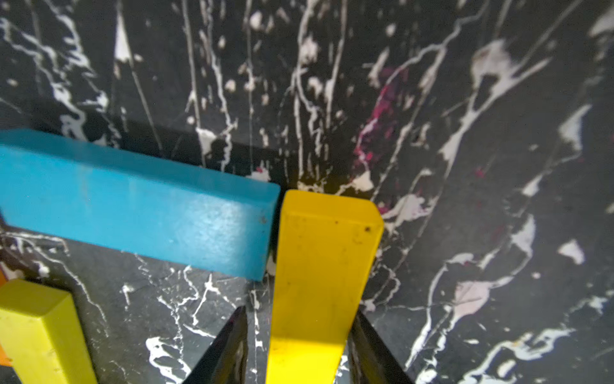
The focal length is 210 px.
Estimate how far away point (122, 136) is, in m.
0.072
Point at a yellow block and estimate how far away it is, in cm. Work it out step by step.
Location: (322, 266)
Edges: (274, 286), (362, 295)
Span in pixels = sqrt((362 - 274)^2 + (295 - 286)^2) = 88 px
Real span ≈ 2.9 cm
Distance = focal length * real span / span in pixels = 210 * 2.9 / 88 = 6.9 cm
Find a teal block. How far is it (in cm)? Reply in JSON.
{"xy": [132, 205], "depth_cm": 6.5}
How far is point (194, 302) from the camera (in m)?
0.102
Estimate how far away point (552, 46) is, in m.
0.053
